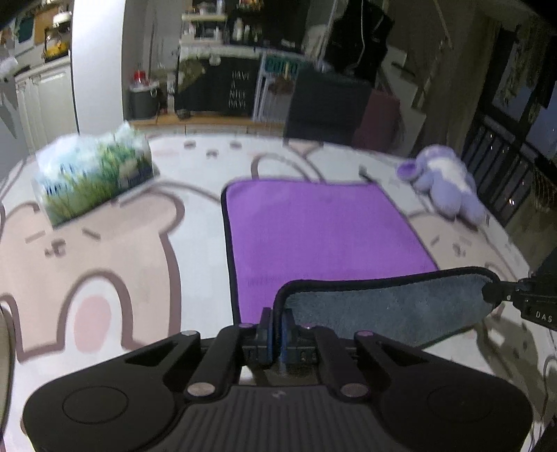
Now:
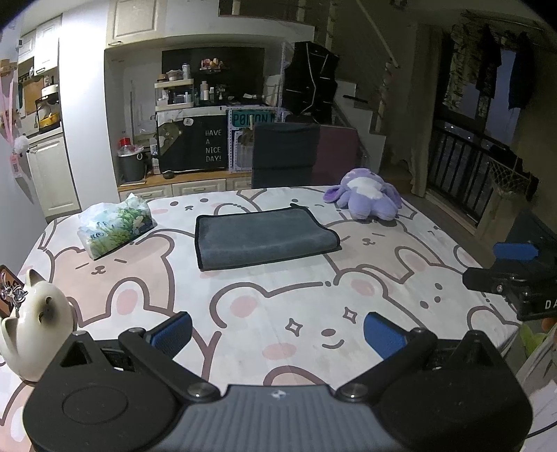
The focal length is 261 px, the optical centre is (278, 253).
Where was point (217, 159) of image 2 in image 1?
[241, 104]
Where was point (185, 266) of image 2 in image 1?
[202, 258]
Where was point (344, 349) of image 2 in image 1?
hidden
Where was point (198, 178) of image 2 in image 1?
[216, 122]
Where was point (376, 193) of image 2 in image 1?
[464, 184]
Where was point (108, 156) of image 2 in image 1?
[118, 90]
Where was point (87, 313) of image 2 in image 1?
[29, 336]
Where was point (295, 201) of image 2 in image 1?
[363, 171]
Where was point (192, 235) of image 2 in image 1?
[215, 199]
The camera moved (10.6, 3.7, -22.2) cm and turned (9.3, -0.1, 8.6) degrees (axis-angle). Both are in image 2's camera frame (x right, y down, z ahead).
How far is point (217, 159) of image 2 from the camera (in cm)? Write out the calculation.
Same point in image 1: (241, 104)
Lens distortion: too large to triangulate
Depth ≈ 215.8 cm
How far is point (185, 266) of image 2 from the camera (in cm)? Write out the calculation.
Same point in image 1: (202, 258)
Lens distortion: small
With the camera's turn undone = (202, 258) rotated by (-9.3, 0.1, -8.6) degrees = (206, 312)
Parallax in y = 312 − 266 = 46 px
Pixels from centre = 312 − 253 = 59 px
Depth = (focal length × move down − pixels from centre × move ahead) / parallax = (261 × 3.7 − 59 × (-22.2)) / 46 = (965.7 − (-1309.8)) / 46 = 2275.5 / 46 = 49.5 cm
